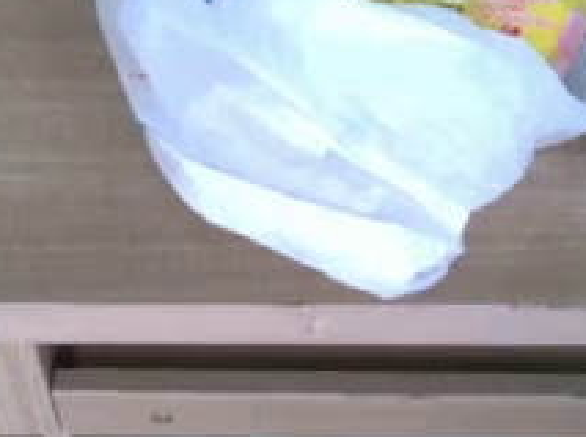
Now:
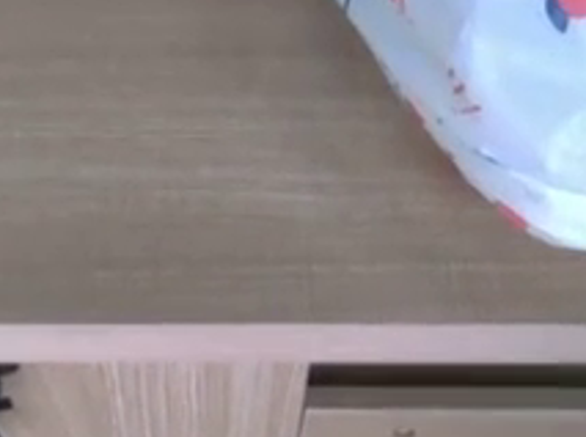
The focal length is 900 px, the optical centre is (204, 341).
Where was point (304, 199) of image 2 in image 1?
[18, 179]
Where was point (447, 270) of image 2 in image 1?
[145, 250]
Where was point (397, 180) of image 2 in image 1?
[116, 160]
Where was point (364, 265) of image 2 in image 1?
[63, 244]
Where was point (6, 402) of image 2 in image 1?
out of view
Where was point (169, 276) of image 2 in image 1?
out of view
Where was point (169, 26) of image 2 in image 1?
out of view
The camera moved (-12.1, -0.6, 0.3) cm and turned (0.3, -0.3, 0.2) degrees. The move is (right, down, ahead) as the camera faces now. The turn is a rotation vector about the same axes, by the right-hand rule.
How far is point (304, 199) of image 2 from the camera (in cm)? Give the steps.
Match in image 1: (18, 179)
Lens distortion: small
Without the rotation = (18, 179) rotated by (-0.3, 0.3, -0.2) degrees = (23, 185)
Shift in x = 23 - 304 = -281 px
Pixels from centre = 23 - 204 = -181 px
Depth = (focal length × move right - pixels from centre × move ahead) / shift = (900 × (-12.1) - (-181) × 0.3) / (-281) = (-10890 - (-54.3)) / (-281) = -10835.7 / (-281) = 38.6 cm
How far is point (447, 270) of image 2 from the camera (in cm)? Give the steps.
Match in image 1: (145, 250)
Lens distortion: small
Without the rotation = (145, 250) rotated by (-0.3, 0.3, -0.2) degrees = (149, 255)
Shift in x = 149 - 447 = -298 px
Pixels from centre = 149 - 204 = -55 px
Depth = (focal length × move right - pixels from centre × move ahead) / shift = (900 × (-12.1) - (-55) × 0.3) / (-298) = (-10890 - (-16.5)) / (-298) = -10873.5 / (-298) = 36.5 cm
